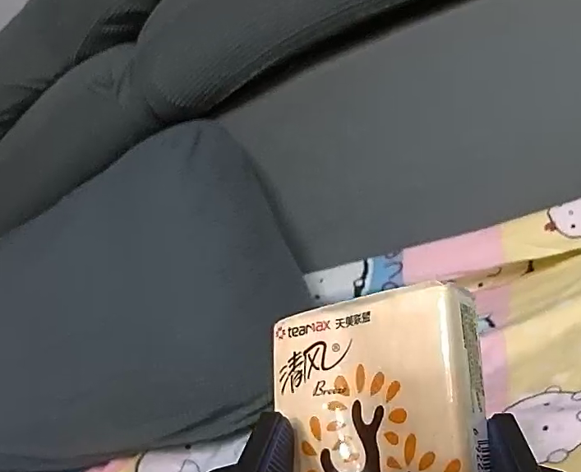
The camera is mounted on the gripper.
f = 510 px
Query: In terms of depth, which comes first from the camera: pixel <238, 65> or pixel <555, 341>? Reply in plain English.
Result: Weighing pixel <238, 65> against pixel <555, 341> for camera distance, the nearer is pixel <555, 341>.
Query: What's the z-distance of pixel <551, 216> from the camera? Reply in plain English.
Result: The estimated depth of pixel <551, 216> from the camera is 49.5cm.
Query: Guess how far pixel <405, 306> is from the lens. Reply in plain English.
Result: The camera is separated from pixel <405, 306> by 11.0cm.
